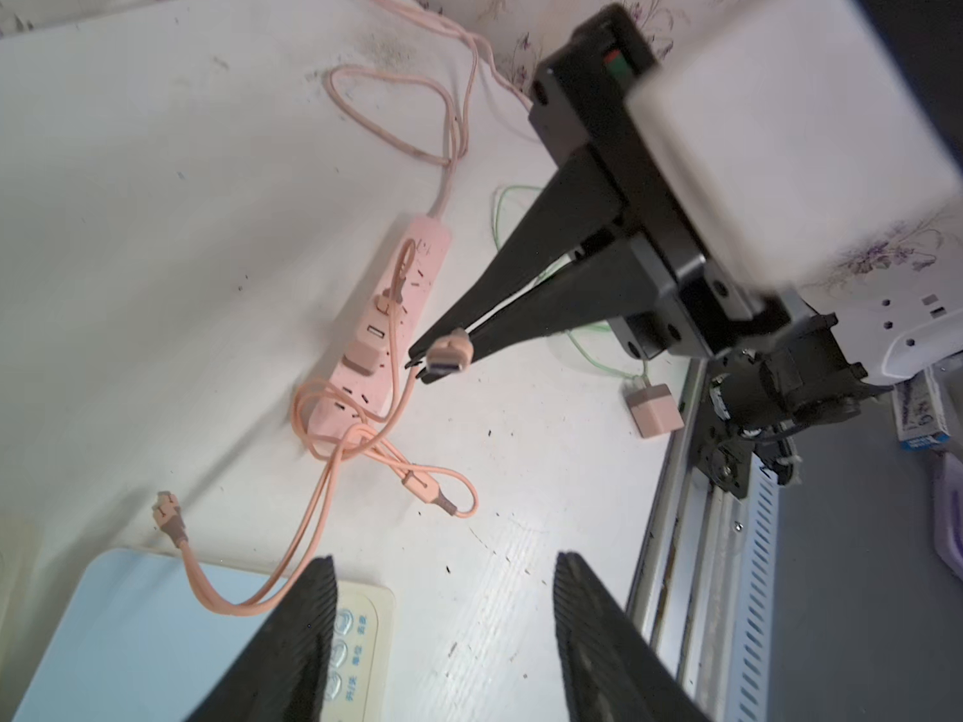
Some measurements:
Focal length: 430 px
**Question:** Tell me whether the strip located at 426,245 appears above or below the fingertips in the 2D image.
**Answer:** above

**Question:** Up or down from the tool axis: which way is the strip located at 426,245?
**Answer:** down

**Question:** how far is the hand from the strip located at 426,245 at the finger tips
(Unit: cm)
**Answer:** 34.3 centimetres

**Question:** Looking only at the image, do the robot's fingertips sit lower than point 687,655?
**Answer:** no

